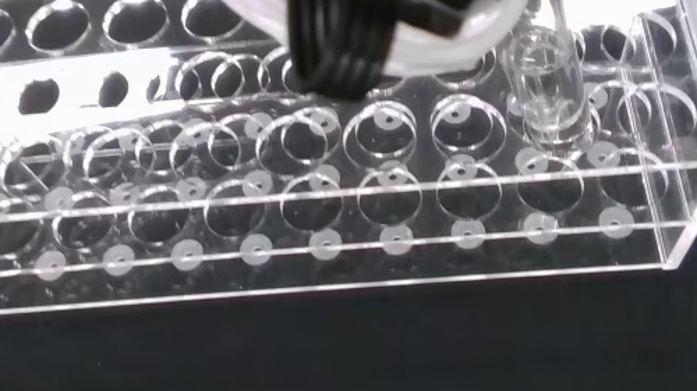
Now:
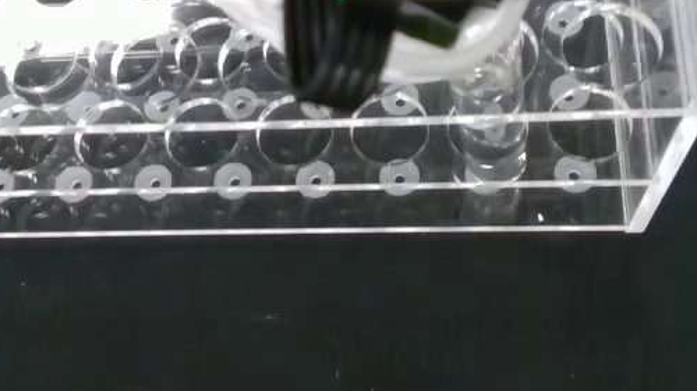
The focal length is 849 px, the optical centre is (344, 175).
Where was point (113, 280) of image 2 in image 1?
[156, 340]
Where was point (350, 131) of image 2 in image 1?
[357, 199]
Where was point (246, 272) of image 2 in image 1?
[272, 326]
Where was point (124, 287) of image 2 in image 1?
[167, 345]
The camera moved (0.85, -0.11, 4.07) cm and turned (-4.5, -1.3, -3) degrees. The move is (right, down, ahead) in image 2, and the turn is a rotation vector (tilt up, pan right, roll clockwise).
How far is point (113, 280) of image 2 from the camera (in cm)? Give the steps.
Same point in image 1: (156, 340)
Lens distortion: small
With the camera's turn undone = (156, 340) rotated by (4.5, 1.3, 3) degrees = (172, 262)
Shift in x = 172 − 113 = 59 px
Pixels from centre = 172 − 344 = -172 px
Depth = (focal length × move right − pixels from centre × move ahead) / shift = (849 × 0.85 − (-172) × 4.07) / 59 = (721.65 − (-700.04)) / 59 = 1421.69 / 59 = 24.1 cm
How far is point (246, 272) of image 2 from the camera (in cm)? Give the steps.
Same point in image 1: (272, 326)
Lens distortion: small
With the camera's turn undone = (272, 326) rotated by (4.5, 1.3, 3) degrees = (286, 254)
Shift in x = 286 − 246 = 40 px
Pixels from centre = 286 − 344 = -58 px
Depth = (focal length × move right − pixels from centre × move ahead) / shift = (849 × 0.85 − (-58) × 4.07) / 40 = (721.65 − (-236.06)) / 40 = 957.71 / 40 = 23.9 cm
